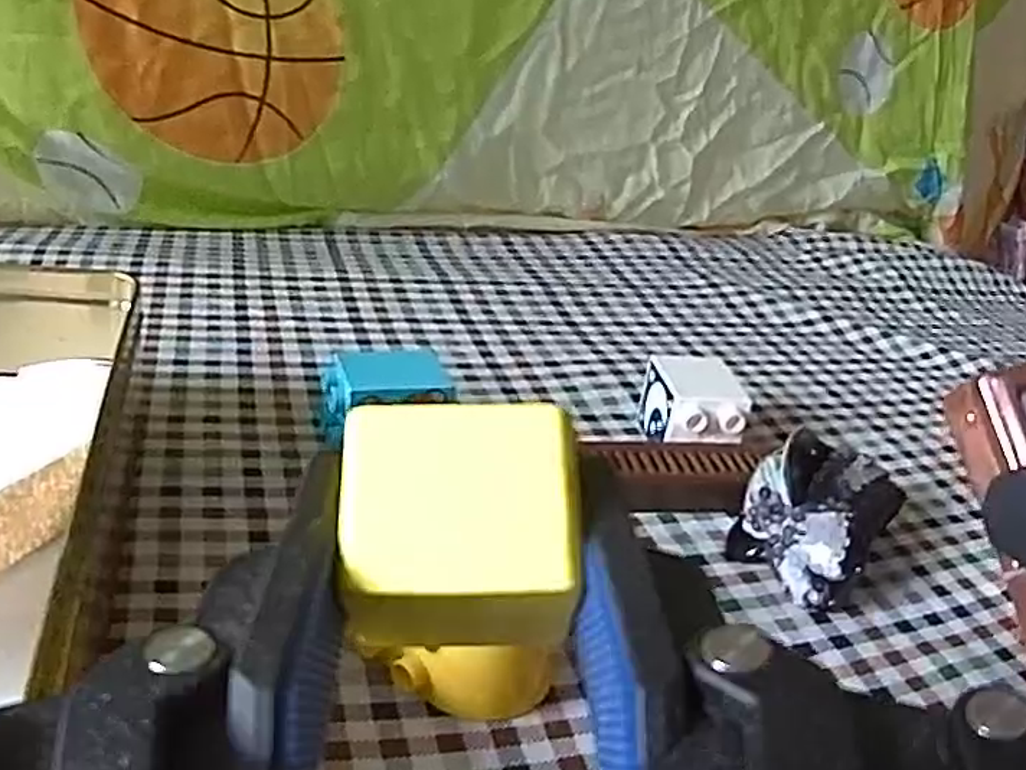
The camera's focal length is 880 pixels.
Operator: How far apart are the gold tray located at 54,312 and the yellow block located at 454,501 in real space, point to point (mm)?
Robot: Roughly 247 mm
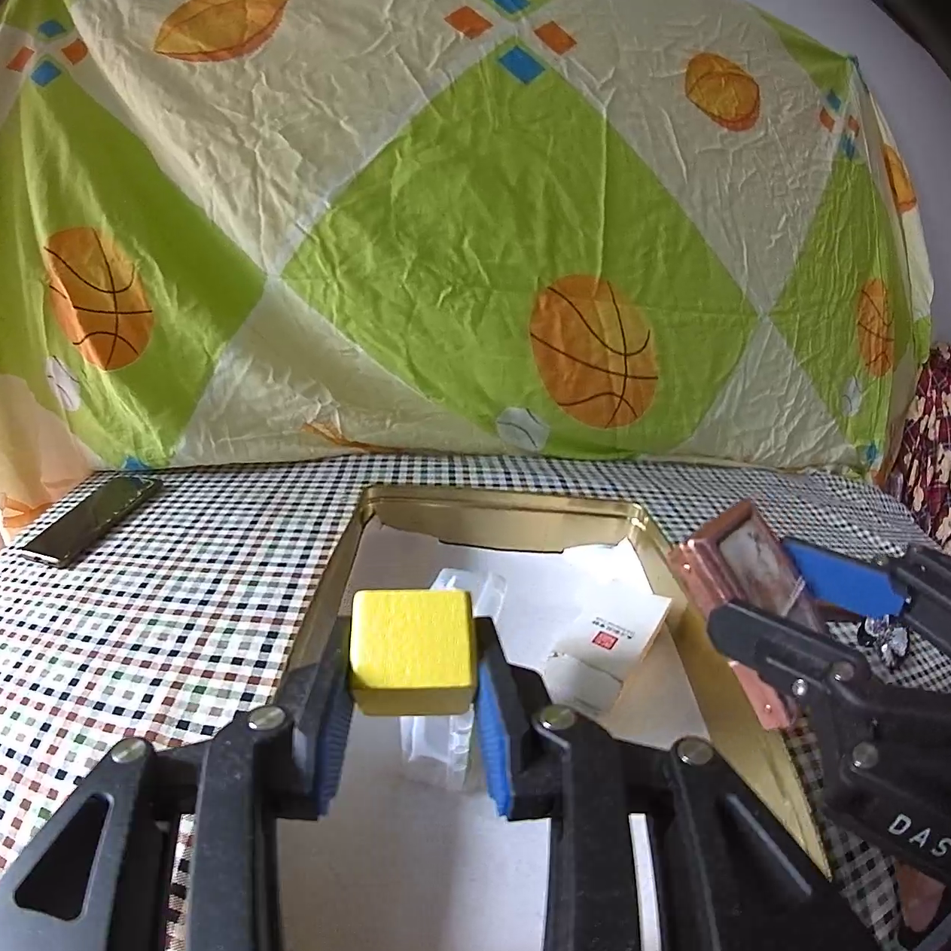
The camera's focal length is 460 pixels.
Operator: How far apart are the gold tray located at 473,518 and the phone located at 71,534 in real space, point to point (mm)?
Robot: Roughly 347 mm
